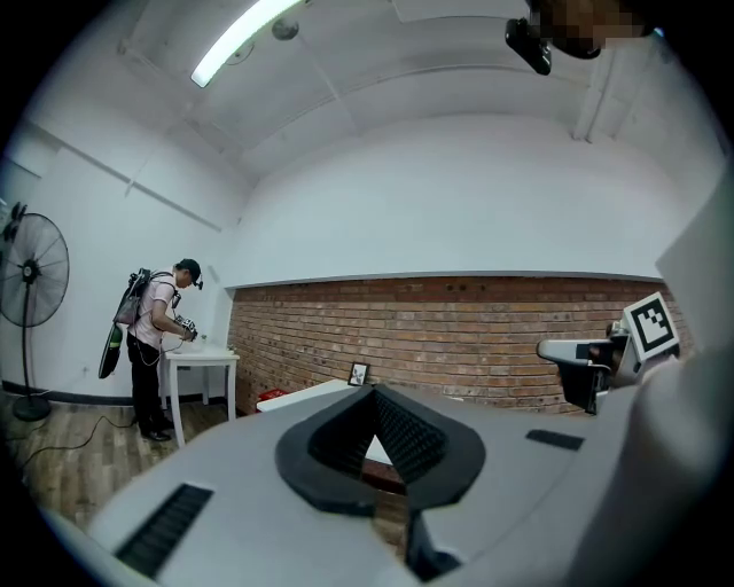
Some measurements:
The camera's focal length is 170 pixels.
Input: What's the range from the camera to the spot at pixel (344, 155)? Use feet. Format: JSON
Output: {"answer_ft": 4.7}
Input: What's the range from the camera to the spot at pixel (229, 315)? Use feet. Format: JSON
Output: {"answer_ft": 5.9}
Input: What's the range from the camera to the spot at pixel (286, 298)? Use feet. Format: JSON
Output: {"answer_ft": 4.8}
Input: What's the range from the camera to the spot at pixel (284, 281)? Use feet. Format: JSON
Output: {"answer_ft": 4.3}
